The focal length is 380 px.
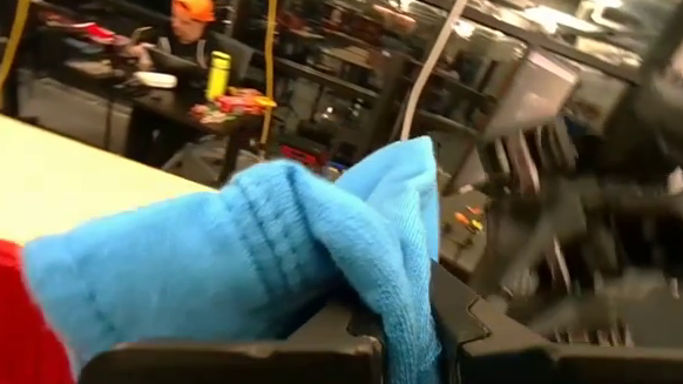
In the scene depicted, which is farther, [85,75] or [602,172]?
[85,75]

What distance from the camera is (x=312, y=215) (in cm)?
7.7

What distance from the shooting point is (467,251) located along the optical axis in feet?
3.18

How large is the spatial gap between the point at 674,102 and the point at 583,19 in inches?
148.49

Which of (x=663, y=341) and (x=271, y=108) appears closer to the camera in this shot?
(x=663, y=341)

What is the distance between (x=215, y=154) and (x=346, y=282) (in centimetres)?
261.7

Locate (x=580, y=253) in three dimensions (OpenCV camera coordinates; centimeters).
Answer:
(16.1, 4.1, 25.1)

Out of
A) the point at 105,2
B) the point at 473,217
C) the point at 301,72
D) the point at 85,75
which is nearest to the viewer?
the point at 473,217

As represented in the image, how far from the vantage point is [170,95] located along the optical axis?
180.3cm

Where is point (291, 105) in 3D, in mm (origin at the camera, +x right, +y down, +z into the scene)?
(-474, -825, 3643)

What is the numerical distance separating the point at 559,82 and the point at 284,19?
3.09m

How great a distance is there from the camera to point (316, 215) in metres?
0.08

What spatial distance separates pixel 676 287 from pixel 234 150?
6.553 ft

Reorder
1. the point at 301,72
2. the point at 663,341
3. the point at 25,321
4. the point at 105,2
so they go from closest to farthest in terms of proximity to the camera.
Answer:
the point at 663,341 < the point at 25,321 < the point at 105,2 < the point at 301,72

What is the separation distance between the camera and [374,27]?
11.290ft

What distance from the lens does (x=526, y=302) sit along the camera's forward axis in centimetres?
23.7

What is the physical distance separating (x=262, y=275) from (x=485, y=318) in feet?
0.14

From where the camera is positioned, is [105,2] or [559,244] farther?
[105,2]

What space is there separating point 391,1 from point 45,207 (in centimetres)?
328.5

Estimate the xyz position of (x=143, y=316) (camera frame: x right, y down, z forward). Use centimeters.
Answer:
(-4.1, 2.6, 7.9)

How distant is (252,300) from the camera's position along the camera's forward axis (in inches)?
3.15

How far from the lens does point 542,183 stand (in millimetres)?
244

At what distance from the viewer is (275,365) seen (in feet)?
0.11
